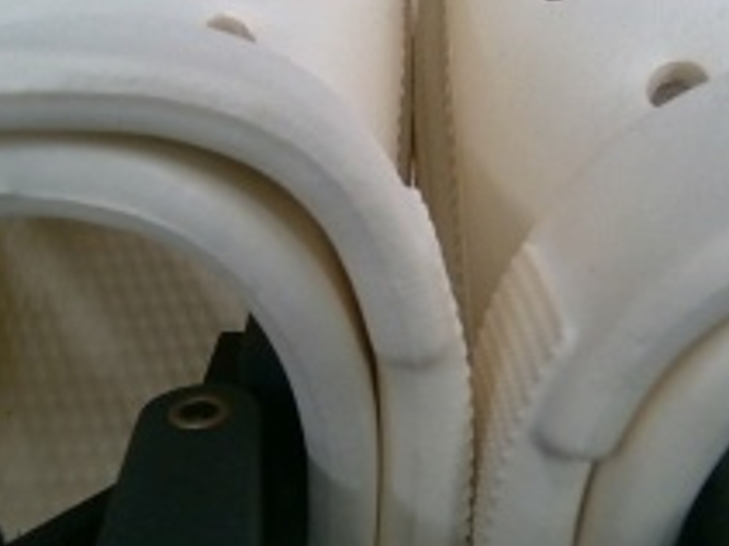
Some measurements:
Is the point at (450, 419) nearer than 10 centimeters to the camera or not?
yes
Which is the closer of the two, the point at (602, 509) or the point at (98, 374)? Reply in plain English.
Of the point at (602, 509) and the point at (98, 374), the lower depth value goes to the point at (602, 509).
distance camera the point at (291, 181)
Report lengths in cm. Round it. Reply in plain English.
The z-distance from the camera to the point at (291, 181) is 6 centimeters.
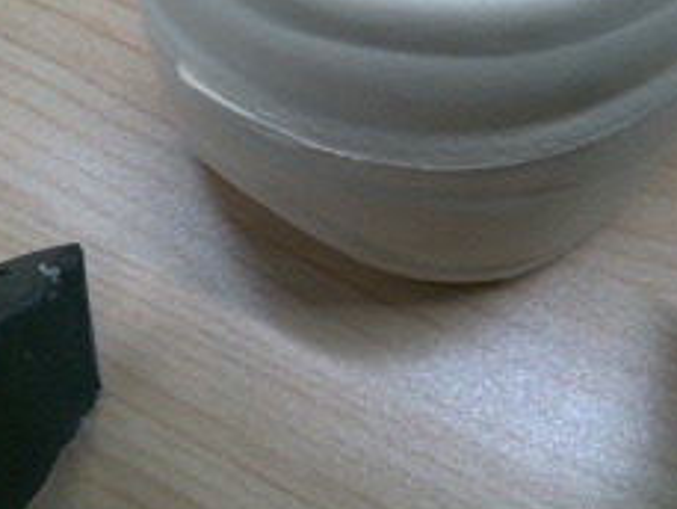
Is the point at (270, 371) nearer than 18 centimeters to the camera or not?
yes
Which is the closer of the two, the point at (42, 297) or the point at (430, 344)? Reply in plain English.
Of the point at (42, 297) and the point at (430, 344), the lower depth value goes to the point at (42, 297).
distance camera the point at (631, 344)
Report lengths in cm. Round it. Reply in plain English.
The z-distance from the camera to the point at (631, 344) is 10 centimeters.
